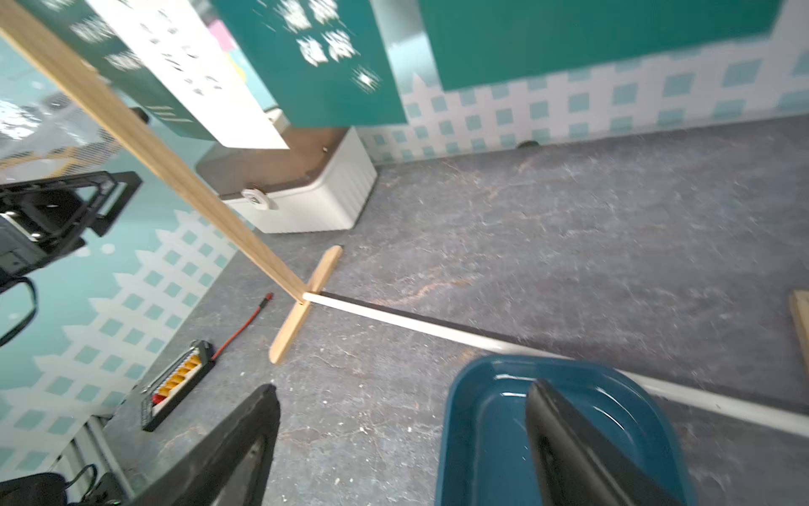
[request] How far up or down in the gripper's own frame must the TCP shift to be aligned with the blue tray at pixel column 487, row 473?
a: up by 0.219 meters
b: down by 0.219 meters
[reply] b
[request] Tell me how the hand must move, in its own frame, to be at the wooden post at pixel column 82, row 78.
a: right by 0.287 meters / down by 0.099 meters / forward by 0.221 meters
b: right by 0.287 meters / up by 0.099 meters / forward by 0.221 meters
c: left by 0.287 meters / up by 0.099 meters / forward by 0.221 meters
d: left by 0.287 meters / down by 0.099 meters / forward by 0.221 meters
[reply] c
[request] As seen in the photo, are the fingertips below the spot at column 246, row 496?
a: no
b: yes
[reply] a
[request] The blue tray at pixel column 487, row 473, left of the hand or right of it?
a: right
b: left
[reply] a
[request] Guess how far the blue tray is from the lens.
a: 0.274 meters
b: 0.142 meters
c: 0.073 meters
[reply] a
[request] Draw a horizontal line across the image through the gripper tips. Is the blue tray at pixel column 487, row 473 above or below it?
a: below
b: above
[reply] a
